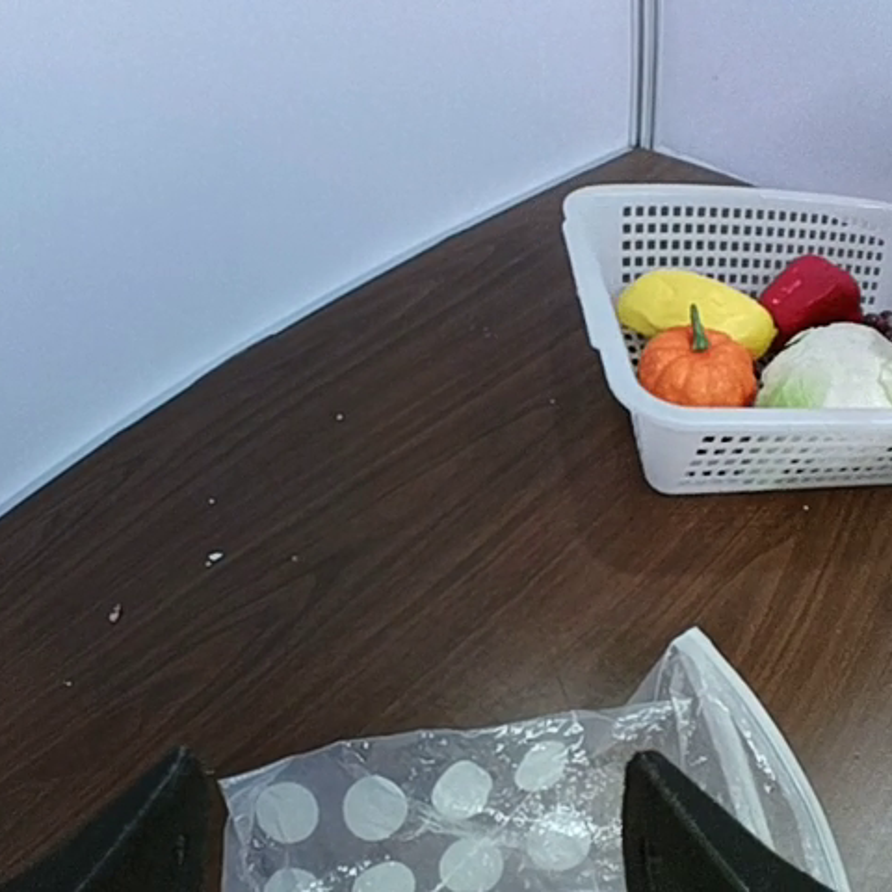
[request] Please say distance from gripper finger tip until the orange pumpkin. Measure in millimetres.
[reply] ~339 mm
[request] quick one: wrist camera frame, up or down for the fingers to point at the food seen at (x=655, y=305)
[reply] up
[request] How far forward of the tool tip is the food seen at (x=655, y=305), along the tool axis (millimetres)?
[reply] ~368 mm
[request] Operator question: is the food seen at (x=655, y=305) on the right of the gripper? Return a boolean.
[reply] true
